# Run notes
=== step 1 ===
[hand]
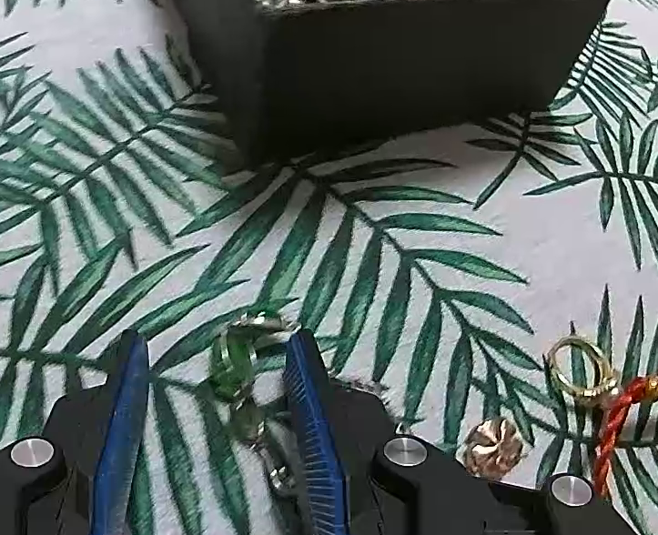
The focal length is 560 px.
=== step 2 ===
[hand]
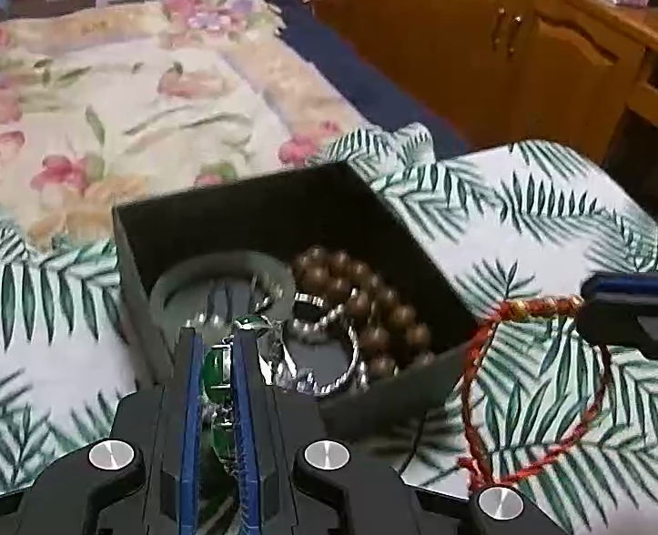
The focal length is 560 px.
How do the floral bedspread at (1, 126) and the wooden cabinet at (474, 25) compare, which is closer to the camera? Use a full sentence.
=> Out of the floral bedspread at (1, 126) and the wooden cabinet at (474, 25), closest to the camera is the floral bedspread.
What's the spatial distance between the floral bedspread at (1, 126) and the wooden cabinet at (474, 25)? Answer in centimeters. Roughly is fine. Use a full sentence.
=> The floral bedspread at (1, 126) and the wooden cabinet at (474, 25) are 123 centimetres apart.
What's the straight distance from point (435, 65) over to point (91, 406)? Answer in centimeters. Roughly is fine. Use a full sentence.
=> Point (91, 406) lies at a distance from point (435, 65) of about 159 centimetres.
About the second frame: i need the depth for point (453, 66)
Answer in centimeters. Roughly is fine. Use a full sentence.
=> The camera is separated from point (453, 66) by 155 centimetres.
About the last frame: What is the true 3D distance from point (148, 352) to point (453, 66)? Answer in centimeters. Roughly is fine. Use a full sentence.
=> From point (148, 352) to point (453, 66) it is 152 centimetres.
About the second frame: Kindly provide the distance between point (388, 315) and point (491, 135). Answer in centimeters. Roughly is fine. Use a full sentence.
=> Taking depth into account, point (388, 315) and point (491, 135) are 138 centimetres apart.
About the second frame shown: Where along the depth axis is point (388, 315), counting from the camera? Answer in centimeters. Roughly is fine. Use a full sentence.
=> The range from the camera to point (388, 315) is 27 centimetres.
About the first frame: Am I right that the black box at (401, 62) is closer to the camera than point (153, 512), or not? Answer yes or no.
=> No
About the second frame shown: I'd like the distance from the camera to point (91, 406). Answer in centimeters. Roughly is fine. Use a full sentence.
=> The distance between the lens and point (91, 406) is 23 centimetres.
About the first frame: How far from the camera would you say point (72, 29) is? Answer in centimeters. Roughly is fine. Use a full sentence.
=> Point (72, 29) is at a depth of 18 centimetres.
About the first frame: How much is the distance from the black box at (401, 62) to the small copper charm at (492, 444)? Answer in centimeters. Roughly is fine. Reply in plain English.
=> Straight-line distance, the black box at (401, 62) to the small copper charm at (492, 444): 10 centimetres.
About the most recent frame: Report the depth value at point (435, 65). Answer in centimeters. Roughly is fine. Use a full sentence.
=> From the look of it, point (435, 65) is 161 centimetres from the camera.
